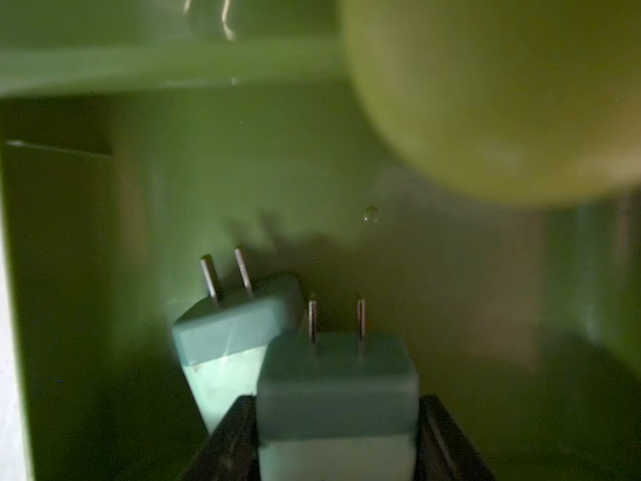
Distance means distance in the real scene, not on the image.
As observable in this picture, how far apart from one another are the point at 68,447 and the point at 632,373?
20.0 centimetres

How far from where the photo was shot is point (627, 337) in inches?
4.64

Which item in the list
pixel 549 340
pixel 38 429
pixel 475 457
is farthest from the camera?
pixel 549 340

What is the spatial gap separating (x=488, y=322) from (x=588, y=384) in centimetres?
4.8

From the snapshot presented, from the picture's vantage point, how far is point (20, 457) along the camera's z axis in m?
0.16

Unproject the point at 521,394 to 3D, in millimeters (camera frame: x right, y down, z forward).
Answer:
(83, 59, 132)

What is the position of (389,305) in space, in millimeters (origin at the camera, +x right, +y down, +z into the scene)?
(29, 25, 133)

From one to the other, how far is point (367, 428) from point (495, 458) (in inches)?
3.70

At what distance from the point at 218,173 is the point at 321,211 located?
4.3 centimetres

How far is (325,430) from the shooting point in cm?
7.8

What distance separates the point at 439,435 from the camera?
0.247ft

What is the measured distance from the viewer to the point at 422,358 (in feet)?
0.44

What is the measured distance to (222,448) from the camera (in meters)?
0.08

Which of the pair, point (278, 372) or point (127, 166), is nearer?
point (278, 372)

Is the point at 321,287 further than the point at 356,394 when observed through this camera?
Yes

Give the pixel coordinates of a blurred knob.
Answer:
(549, 62)

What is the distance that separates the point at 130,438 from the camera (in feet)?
0.47

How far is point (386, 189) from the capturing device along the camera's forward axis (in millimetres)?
128

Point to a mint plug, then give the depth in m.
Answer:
(336, 423), 0.078 m
